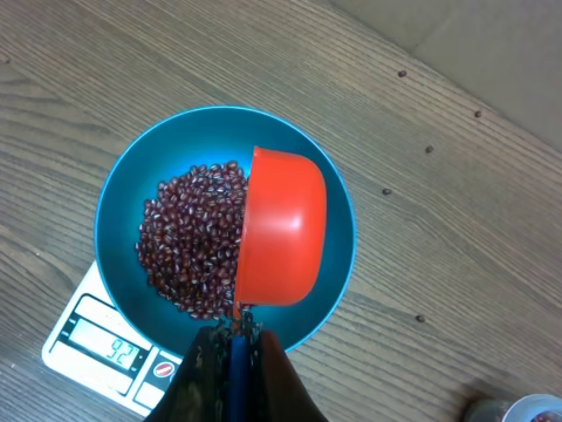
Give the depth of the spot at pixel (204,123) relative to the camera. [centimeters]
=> Around 26.1 cm
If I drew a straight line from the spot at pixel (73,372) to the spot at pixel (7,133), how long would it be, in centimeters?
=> Around 20.7 cm
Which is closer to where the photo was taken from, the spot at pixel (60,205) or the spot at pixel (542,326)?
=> The spot at pixel (60,205)
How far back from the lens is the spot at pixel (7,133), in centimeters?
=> Around 30.6 cm
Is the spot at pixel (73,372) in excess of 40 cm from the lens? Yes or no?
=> No
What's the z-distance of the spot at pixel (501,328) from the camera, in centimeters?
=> Around 39.4 cm
